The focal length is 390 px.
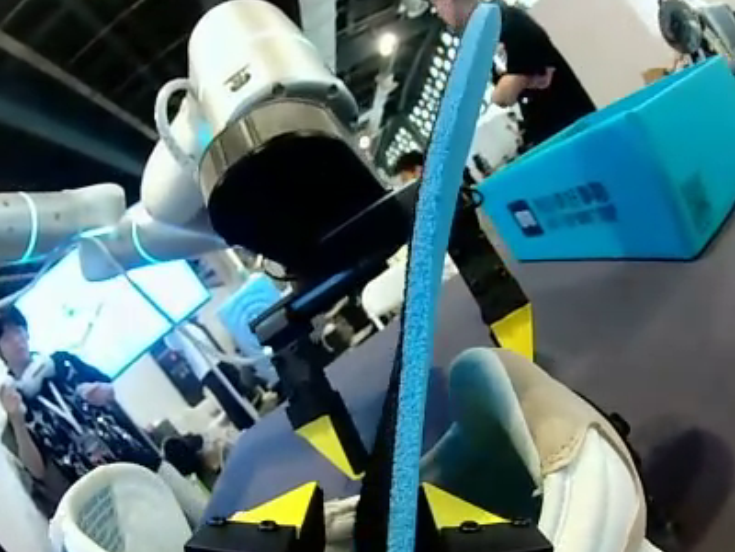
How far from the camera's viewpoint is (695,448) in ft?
0.410

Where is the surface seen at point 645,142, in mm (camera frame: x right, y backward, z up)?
(228, -249, 123)

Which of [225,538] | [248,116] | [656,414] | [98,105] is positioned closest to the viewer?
[225,538]

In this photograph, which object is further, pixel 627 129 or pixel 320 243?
pixel 627 129

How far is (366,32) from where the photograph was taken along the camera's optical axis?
6.125 m

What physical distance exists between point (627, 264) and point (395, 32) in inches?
301.63

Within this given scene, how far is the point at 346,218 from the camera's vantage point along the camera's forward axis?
18.5 cm

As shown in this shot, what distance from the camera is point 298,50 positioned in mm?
232

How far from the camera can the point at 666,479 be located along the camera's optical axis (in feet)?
0.408

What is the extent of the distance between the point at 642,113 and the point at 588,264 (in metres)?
0.211

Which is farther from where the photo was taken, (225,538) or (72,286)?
(72,286)

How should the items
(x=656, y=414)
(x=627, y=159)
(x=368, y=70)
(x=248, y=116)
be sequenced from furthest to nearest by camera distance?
(x=368, y=70)
(x=627, y=159)
(x=656, y=414)
(x=248, y=116)

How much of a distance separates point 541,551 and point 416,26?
8103 mm

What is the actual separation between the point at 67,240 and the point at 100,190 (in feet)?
0.358

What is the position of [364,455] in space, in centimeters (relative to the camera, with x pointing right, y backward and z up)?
(-0.2, -17.7, -8.8)

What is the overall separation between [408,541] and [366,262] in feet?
0.465

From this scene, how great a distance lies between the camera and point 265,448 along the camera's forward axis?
58.3 centimetres

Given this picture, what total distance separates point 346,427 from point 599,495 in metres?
0.133

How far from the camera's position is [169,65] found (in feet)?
14.698

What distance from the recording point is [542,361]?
302mm

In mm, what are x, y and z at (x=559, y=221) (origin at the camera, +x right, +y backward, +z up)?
(234, -434, 75)

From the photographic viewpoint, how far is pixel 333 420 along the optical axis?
0.180 meters

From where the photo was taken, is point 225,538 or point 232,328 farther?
point 232,328
